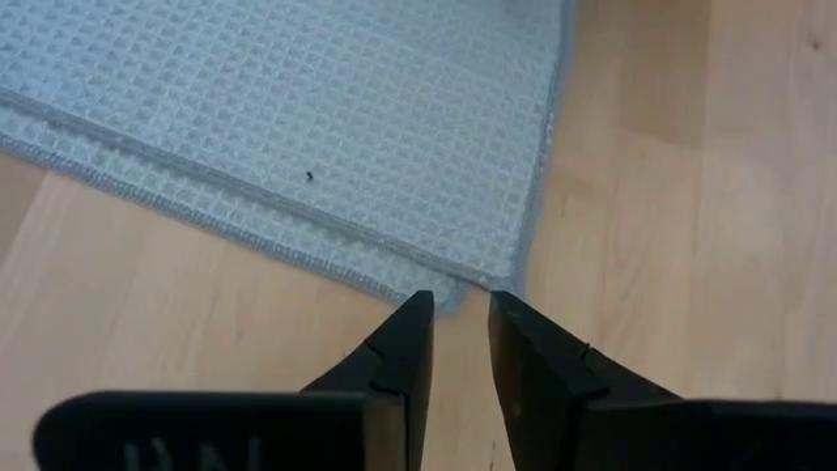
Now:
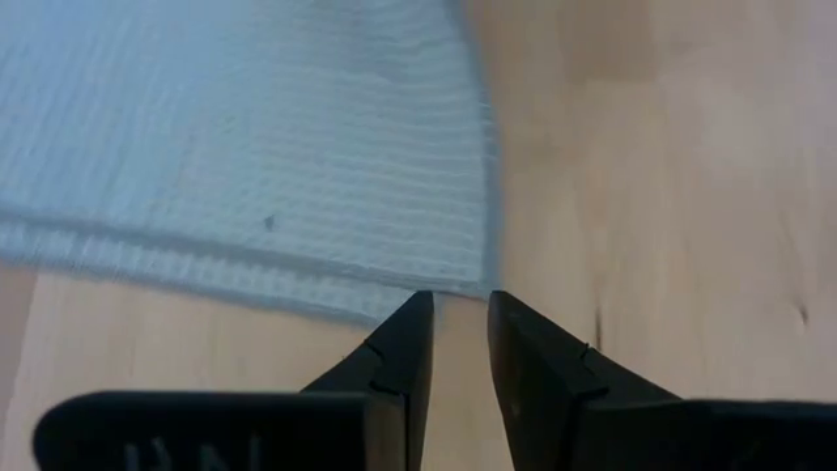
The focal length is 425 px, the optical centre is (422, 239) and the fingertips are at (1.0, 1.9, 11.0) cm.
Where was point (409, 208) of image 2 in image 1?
[453, 193]
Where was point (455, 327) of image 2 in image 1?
[473, 318]
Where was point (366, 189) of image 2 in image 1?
[415, 164]
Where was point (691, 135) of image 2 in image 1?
[720, 200]
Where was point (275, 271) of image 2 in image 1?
[307, 226]
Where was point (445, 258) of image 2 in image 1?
[478, 249]
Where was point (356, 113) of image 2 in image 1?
[417, 88]
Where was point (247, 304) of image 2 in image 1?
[272, 254]
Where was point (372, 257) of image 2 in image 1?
[407, 232]
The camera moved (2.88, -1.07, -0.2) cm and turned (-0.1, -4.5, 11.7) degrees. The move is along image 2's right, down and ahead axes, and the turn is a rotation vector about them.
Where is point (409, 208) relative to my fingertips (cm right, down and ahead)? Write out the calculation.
Match in image 1: (453, 193)
Lens distortion: small
Corrected for the turn = (453, 193) rotated by (0.1, 4.5, -11.7) degrees = (476, 183)
Shift in x = 476 - 409 = 67 px
Pixels from centre = 476 - 422 = 54 px
Depth = (focal length * move right - pixels from centre * move ahead) / shift = (425 * 2.88 - 54 * (-0.2)) / 67 = (1224 - (-10.8)) / 67 = 1234.8 / 67 = 18.4 cm
Right of the camera = (x - centre x) * depth / focal length = (409 - 422) * 18.4 / 425 = -0.6 cm
Down from the camera = (y - centre y) * depth / focal length = (208 - 239) * 18.4 / 425 = -1.3 cm
Offset = (right, down, depth) - fingertips = (-0.6, -1.3, 18.4) - (1.0, 1.9, 11.0) = (-1.6, -3.2, 7.4) cm
Between the fingers? no
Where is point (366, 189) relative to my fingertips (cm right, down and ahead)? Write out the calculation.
Match in image 1: (415, 164)
Lens distortion: small
Corrected for the turn = (415, 164) rotated by (0.1, 4.5, -11.7) degrees = (433, 163)
Shift in x = 433 - 366 = 67 px
Pixels from centre = 433 - 422 = 11 px
Depth = (focal length * move right - pixels from centre * move ahead) / shift = (425 * 2.88 - 11 * (-0.2)) / 67 = (1224 - (-2.2)) / 67 = 1226.2 / 67 = 18.3 cm
Right of the camera = (x - centre x) * depth / focal length = (366 - 422) * 18.3 / 425 = -2.4 cm
Down from the camera = (y - centre y) * depth / focal length = (189 - 239) * 18.3 / 425 = -2.2 cm
Offset = (right, down, depth) - fingertips = (-2.4, -2.2, 18.3) - (1.0, 1.9, 11.0) = (-3.4, -4.1, 7.3) cm
Between the fingers? no
